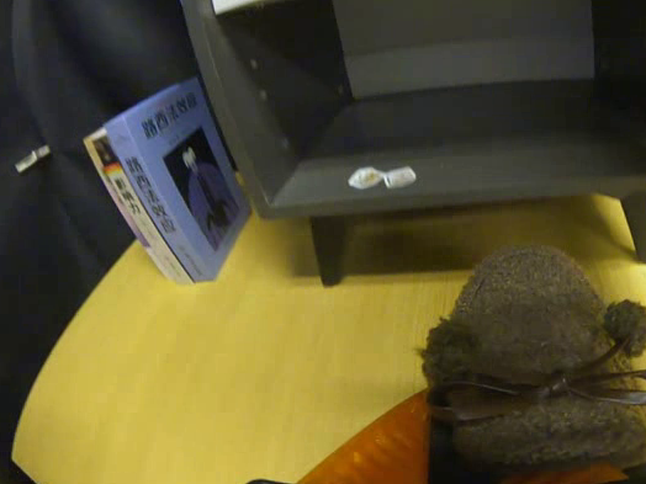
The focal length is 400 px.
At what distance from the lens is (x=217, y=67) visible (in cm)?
26.1

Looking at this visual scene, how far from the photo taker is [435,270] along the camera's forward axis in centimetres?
38.1

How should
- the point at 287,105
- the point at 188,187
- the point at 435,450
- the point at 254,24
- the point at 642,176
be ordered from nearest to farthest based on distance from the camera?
the point at 435,450, the point at 642,176, the point at 254,24, the point at 287,105, the point at 188,187

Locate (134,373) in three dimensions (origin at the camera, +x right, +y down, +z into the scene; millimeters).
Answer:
(-231, 168, 409)

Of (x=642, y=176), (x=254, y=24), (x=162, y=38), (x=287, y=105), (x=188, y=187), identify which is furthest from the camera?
(x=162, y=38)

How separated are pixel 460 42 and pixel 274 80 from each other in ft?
0.849

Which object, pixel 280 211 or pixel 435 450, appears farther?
pixel 280 211

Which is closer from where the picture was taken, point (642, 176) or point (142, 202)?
point (642, 176)

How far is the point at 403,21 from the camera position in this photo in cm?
43.2

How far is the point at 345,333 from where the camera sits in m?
0.357

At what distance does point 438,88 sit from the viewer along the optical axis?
47.4 cm

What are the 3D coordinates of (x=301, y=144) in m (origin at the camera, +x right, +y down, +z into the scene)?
(-0.025, -0.107, 0.387)

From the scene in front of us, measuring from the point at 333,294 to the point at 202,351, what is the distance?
15.8 cm

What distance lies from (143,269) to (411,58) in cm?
50.6

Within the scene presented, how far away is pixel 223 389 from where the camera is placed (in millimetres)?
351

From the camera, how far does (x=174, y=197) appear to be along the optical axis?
42.9 centimetres

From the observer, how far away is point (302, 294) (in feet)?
1.375

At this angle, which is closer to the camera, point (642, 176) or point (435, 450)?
point (435, 450)

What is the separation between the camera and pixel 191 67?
2.150 ft

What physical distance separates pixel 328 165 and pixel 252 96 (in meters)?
0.103

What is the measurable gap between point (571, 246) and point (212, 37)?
1.256 feet

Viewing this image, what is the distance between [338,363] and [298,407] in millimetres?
55

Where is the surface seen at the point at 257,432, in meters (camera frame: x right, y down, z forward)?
(-0.068, 0.178, 0.302)
